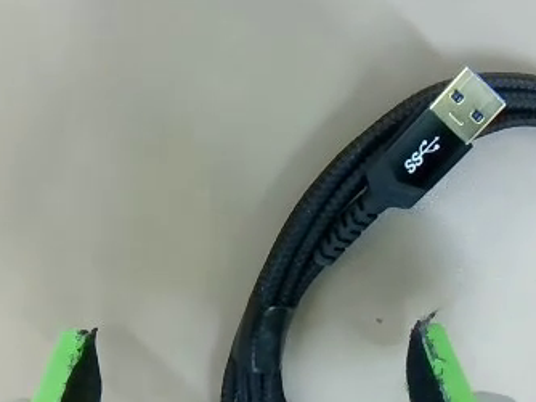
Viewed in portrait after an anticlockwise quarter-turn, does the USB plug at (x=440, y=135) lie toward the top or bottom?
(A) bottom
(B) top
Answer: B
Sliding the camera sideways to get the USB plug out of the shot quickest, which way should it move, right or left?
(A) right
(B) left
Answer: B
